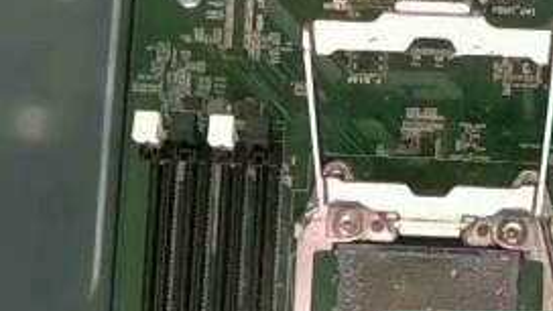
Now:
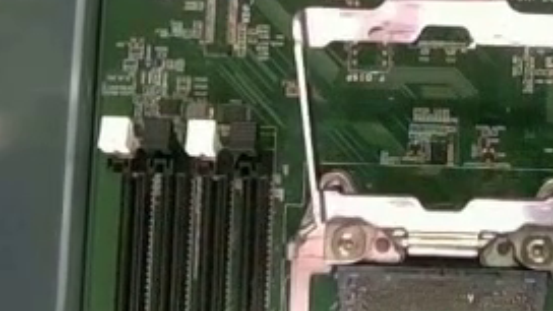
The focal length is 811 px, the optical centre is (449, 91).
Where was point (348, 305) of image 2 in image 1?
[347, 278]
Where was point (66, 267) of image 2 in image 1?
[101, 241]
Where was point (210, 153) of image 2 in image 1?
[228, 144]
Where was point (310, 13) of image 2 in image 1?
[316, 25]
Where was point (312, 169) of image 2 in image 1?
[317, 158]
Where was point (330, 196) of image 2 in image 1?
[332, 182]
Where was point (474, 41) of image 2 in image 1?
[458, 51]
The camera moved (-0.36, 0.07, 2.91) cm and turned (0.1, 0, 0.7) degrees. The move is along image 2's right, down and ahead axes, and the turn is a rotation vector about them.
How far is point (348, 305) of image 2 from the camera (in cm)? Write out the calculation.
Same point in image 1: (347, 278)
Lens distortion: small
With the camera's turn undone = (347, 278) rotated by (-0.1, 0, -0.7) degrees = (349, 281)
Disparity in y = 281 - 305 = -24 px
Pixels from centre = 281 - 91 = 190 px
Depth = (focal length * move down - pixels from centre * move ahead) / disparity = (811 * 0.07 - 190 * 2.91) / (-24) = (56.77 - 552.9) / (-24) = -496.13 / (-24) = 20.7 cm
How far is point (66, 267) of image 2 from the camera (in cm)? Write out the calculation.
Same point in image 1: (101, 241)
Lens distortion: small
With the camera's turn undone = (101, 241) rotated by (-0.1, 0, -0.7) degrees = (103, 247)
Disparity in x = 103 - 66 = 37 px
Pixels from centre = 103 - 449 = -346 px
Depth = (focal length * move right - pixels from centre * move ahead) / disparity = (811 * (-0.36) - (-346) * 2.91) / 37 = (-291.96 - (-1006.86)) / 37 = 714.9 / 37 = 19.3 cm
